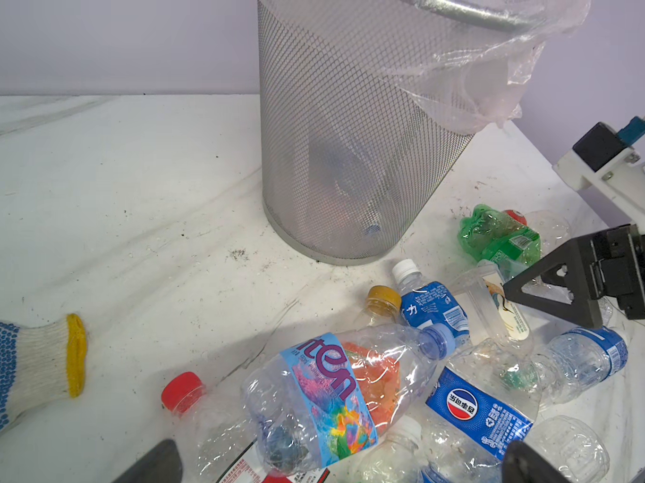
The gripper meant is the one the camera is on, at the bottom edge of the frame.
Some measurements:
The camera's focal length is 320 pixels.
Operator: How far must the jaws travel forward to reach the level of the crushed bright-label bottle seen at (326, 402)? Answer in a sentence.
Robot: Along the tool axis, the crushed bright-label bottle seen at (326, 402) sits beyond the tool tip by 11.3 cm.
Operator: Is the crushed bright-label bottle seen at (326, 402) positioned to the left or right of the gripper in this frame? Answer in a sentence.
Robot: Compared with the jaws, the crushed bright-label bottle seen at (326, 402) is off to the left.
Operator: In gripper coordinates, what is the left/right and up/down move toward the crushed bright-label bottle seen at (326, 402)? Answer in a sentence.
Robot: To line the gripper up with the crushed bright-label bottle seen at (326, 402) in its own frame, it should move 1.2 cm left and 9.7 cm down.
